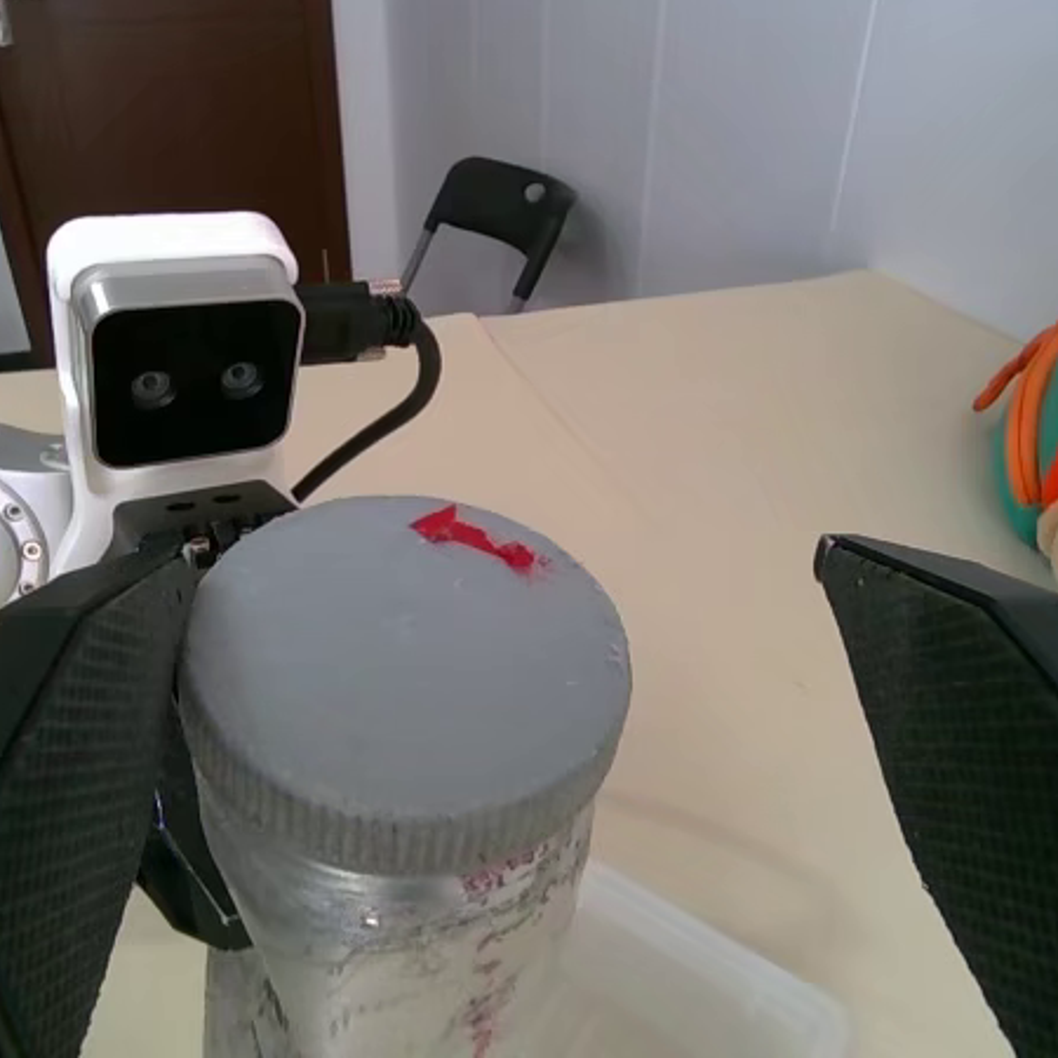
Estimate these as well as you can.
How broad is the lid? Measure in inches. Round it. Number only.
2

